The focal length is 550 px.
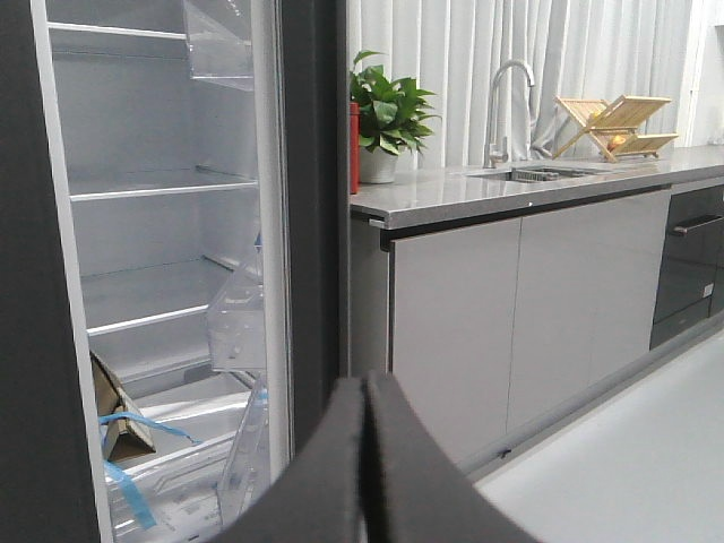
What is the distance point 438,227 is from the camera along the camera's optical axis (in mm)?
1327

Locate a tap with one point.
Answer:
(493, 111)

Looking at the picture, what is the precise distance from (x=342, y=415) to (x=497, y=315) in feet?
4.814

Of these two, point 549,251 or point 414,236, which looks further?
point 549,251

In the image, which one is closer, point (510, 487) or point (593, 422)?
point (510, 487)

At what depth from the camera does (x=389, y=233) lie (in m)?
1.204

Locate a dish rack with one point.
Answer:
(617, 119)

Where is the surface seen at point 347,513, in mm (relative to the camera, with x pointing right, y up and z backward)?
(-2, -31, -68)

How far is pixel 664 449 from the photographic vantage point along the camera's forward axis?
189.3 centimetres

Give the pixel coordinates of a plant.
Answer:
[390, 113]

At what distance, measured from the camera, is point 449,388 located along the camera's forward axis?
1.419m

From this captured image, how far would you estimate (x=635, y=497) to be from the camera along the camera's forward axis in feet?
5.469

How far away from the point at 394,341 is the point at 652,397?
58.74 inches

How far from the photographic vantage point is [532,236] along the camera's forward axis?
157.0 centimetres

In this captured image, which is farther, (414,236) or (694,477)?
(694,477)

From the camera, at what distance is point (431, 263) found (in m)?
1.299

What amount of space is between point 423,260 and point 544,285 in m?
0.554

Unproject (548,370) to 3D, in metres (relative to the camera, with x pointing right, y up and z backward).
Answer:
(0.573, -0.349, -1.753)

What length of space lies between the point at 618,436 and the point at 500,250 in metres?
0.973

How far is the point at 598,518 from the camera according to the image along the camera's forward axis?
5.176ft
